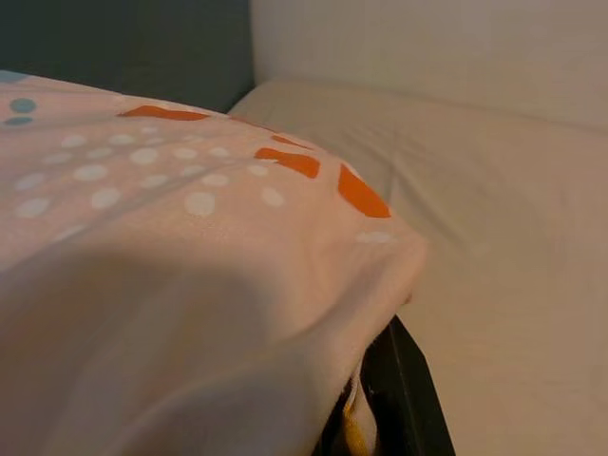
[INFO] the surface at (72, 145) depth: 0.112 m
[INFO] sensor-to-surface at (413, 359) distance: 0.070 m
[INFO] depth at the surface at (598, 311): 0.465 m
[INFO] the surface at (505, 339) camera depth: 0.434 m
